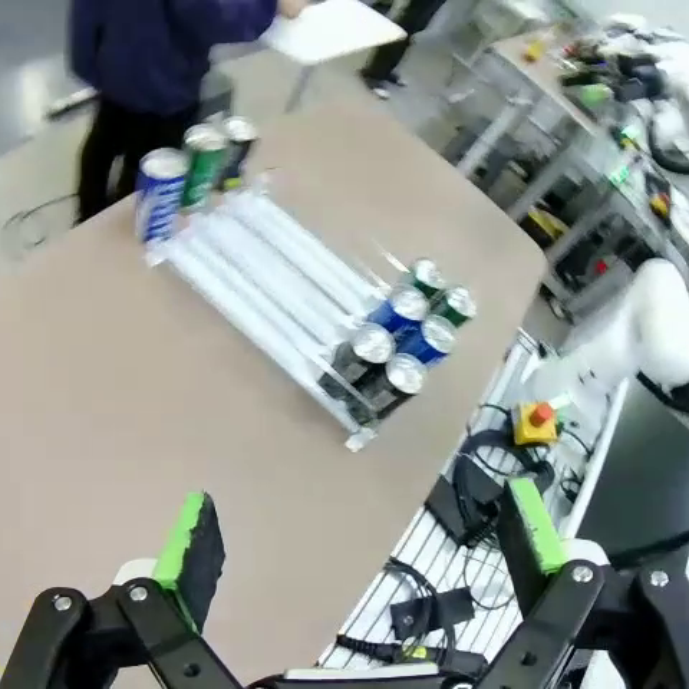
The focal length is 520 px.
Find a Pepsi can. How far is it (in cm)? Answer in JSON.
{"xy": [431, 343], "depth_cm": 60.8}
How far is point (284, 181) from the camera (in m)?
0.844
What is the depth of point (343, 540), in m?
0.601
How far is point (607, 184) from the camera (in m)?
1.992
